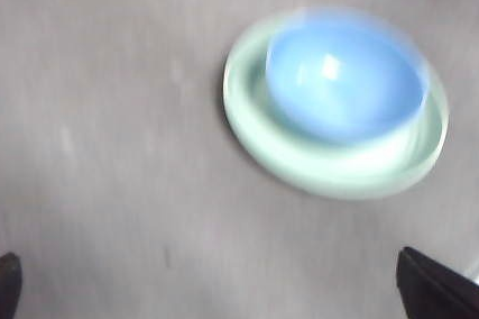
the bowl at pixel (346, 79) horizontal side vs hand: right
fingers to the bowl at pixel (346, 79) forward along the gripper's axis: 363 millimetres
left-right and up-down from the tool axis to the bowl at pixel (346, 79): 125 millimetres right and 41 millimetres down
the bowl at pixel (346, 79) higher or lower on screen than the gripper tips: higher
